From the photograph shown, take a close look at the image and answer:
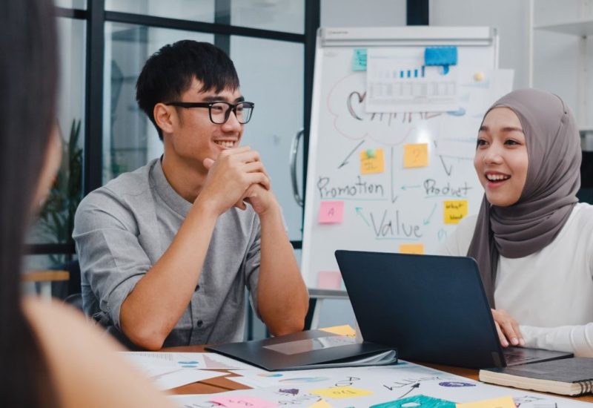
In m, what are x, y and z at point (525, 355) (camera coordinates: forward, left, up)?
(1.38, -0.42, -0.28)

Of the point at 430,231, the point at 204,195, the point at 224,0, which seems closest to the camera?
the point at 204,195

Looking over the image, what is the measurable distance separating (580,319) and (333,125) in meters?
1.59

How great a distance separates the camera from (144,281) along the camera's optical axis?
159 centimetres

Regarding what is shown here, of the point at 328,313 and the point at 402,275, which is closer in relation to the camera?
the point at 402,275

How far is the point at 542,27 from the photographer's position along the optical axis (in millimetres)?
3336

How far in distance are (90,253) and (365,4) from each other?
2.87 metres

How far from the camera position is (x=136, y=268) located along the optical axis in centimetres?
167

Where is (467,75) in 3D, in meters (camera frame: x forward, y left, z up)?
(3.06, -0.70, 0.52)

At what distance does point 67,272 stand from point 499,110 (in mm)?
2071

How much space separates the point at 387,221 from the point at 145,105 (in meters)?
1.32

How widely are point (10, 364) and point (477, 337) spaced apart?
3.57ft

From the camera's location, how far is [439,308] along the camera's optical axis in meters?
1.31

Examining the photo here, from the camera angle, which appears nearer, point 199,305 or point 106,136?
point 199,305

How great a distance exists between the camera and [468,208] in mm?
2977

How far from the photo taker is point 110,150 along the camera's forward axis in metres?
3.40

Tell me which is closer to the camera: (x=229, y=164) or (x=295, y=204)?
(x=229, y=164)

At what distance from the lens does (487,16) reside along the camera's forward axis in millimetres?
3922

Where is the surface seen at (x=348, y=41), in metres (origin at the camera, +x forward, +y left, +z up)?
(3.15, -0.22, 0.68)

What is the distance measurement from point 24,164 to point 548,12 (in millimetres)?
3647

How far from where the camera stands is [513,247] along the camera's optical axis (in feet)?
6.00

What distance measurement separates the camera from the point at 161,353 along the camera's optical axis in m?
1.48

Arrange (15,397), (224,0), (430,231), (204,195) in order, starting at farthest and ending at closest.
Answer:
(224,0)
(430,231)
(204,195)
(15,397)
